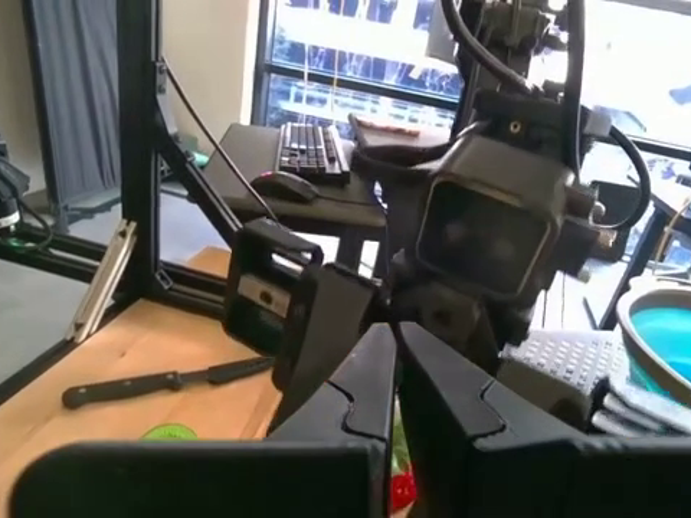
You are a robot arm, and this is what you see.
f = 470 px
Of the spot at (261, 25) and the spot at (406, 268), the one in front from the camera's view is the spot at (406, 268).
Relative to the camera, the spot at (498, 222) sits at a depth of 0.18 m.
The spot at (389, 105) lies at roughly 3.40 m from the camera.
